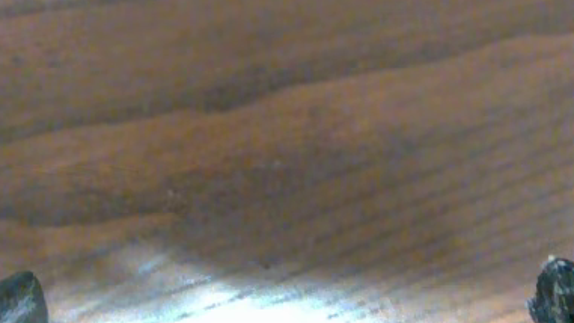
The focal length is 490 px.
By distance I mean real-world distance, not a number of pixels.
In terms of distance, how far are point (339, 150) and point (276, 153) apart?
0.014m

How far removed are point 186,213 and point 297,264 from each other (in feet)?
0.091

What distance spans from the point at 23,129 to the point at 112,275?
1.44 inches

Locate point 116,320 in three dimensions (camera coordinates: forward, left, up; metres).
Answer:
(0.109, 0.038, -0.035)

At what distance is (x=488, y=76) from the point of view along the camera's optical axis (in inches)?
4.42

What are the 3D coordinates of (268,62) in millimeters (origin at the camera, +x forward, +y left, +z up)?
(106, 4, 22)

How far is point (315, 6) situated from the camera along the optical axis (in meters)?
0.106

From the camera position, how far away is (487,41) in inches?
4.38

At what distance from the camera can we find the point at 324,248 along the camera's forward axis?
113mm

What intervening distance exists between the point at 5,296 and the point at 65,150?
0.032 metres

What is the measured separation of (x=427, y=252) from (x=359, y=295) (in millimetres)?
19

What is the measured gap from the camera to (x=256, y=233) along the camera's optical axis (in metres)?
0.110

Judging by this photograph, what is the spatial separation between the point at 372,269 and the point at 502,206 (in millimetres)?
34

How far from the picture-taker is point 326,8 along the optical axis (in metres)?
0.106

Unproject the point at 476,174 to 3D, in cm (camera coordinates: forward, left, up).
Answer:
(11.5, -4.4, -0.3)

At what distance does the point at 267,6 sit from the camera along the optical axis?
10.4 centimetres

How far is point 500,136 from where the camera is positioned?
0.114m

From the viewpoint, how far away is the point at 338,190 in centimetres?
11.1
